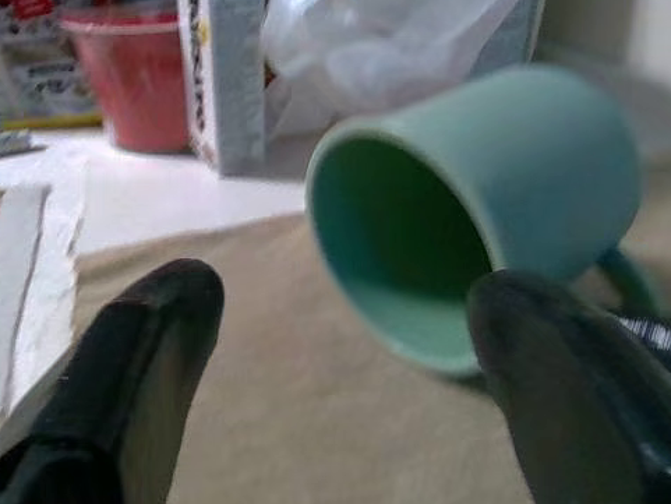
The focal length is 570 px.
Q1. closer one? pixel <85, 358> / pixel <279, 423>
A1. Pixel <85, 358>.

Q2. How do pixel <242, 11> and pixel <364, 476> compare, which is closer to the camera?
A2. Pixel <364, 476>.

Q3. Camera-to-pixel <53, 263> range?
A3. 260 mm.

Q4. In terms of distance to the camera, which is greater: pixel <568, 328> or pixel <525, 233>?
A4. Pixel <525, 233>.

